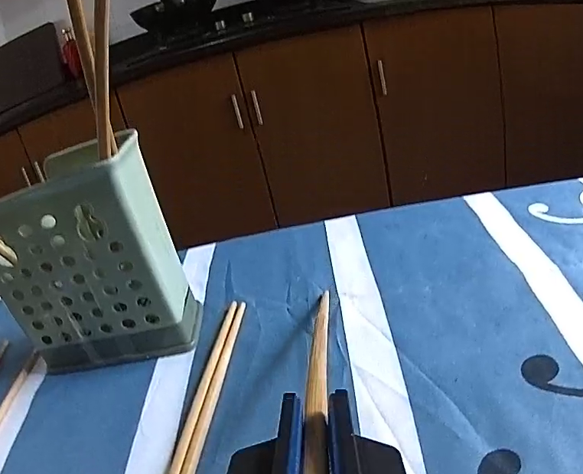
When you look at this picture and think about how far things are from the camera, which would you say is nearer, the point at x=152, y=472 or the point at x=195, y=227? -> The point at x=152, y=472.
quick q: the point at x=554, y=86 farther from cam than the point at x=189, y=443? Yes or no? -> Yes.
Does the point at x=470, y=141 appear closer to the camera than the point at x=363, y=426 in this picture? Yes or no? -> No.
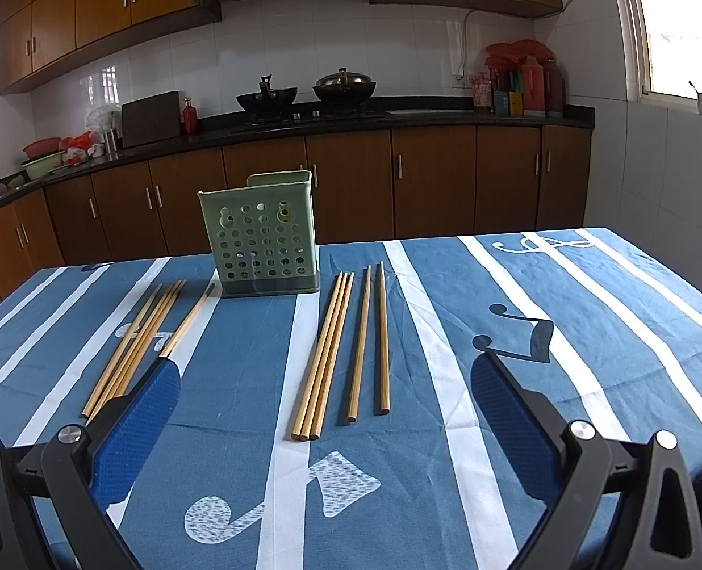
When you look at this picture and think about how far things are from the camera, which would you say is nearer, the point at x=318, y=422 or the point at x=498, y=164? -> The point at x=318, y=422.
quick q: the point at x=569, y=209 farther from cam than the point at x=479, y=435? Yes or no? -> Yes.
Does the point at x=89, y=385 appear closer to the camera than the point at x=349, y=135 in this picture? Yes or no? -> Yes.
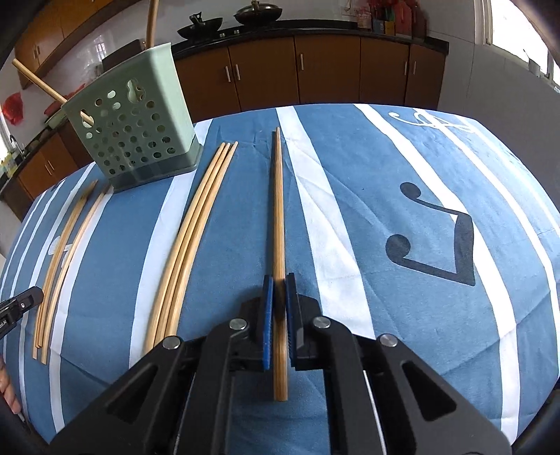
When you look at this picture and think about how far things are from the camera, which would you say is nearer, the point at x=212, y=205 or the point at x=244, y=166? -> The point at x=212, y=205.
quick q: the point at x=133, y=199 farther from cam than the point at x=214, y=66? Yes or no? -> No.
Does the point at x=145, y=151 appear closer to the camera than the point at x=252, y=124 in this picture? Yes or no? -> Yes.
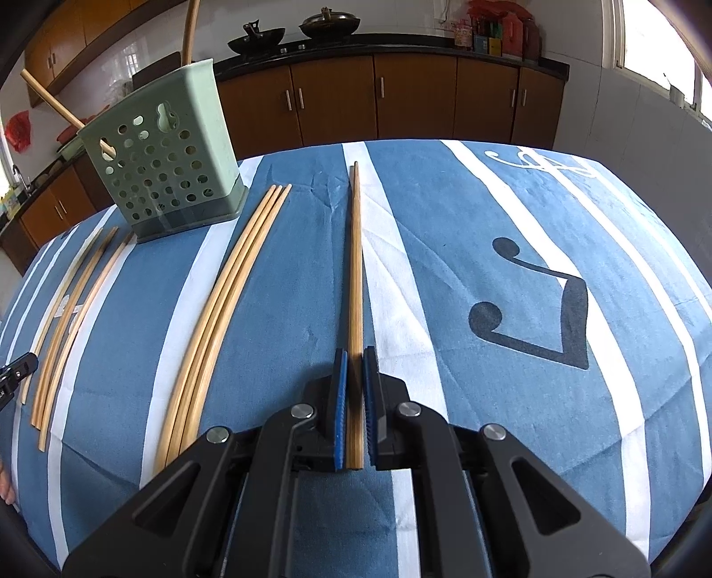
When you look at this picture and think about how far things are from the camera, which would you say is nearer, the point at x=402, y=463 or the point at x=397, y=481? -> The point at x=402, y=463.
quick q: the point at x=467, y=83 farther from cam than the point at x=204, y=332? Yes or no? -> Yes.
Does the point at x=576, y=295 appear closer to the camera than the point at x=369, y=174 in this picture? Yes or no? -> Yes.
